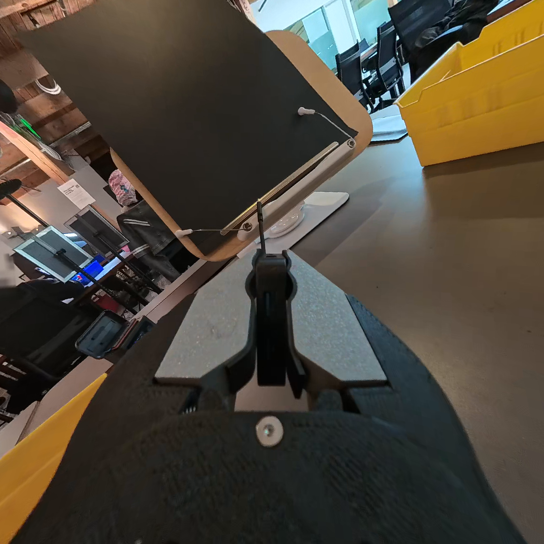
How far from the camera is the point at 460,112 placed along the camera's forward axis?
10.62 inches

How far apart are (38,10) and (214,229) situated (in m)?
5.237

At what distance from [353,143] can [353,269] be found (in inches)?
7.29

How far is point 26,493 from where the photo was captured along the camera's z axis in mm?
172

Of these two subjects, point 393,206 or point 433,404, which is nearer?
point 433,404

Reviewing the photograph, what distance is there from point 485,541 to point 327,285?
0.075 meters

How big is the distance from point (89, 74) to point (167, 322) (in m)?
0.453

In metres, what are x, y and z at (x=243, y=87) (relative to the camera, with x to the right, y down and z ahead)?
(-0.041, -0.271, 0.336)

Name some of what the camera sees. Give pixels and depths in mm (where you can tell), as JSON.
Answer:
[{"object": "thin black cable", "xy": [261, 223]}, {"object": "wooden stand", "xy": [338, 95], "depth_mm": 349}, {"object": "switch", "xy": [271, 323], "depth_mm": 100}, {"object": "grey table", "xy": [441, 294], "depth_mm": 188}]

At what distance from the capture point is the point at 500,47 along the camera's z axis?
1.113 feet

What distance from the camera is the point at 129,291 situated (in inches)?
93.28

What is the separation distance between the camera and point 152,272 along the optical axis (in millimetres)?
3033

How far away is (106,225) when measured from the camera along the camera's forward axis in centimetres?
149.3

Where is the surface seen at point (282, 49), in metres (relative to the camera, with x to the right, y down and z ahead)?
(0.016, -0.340, 0.349)

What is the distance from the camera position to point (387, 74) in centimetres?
309.0

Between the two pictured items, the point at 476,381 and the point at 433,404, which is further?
the point at 476,381

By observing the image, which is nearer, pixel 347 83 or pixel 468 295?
pixel 468 295

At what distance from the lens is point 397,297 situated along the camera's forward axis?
0.686 feet
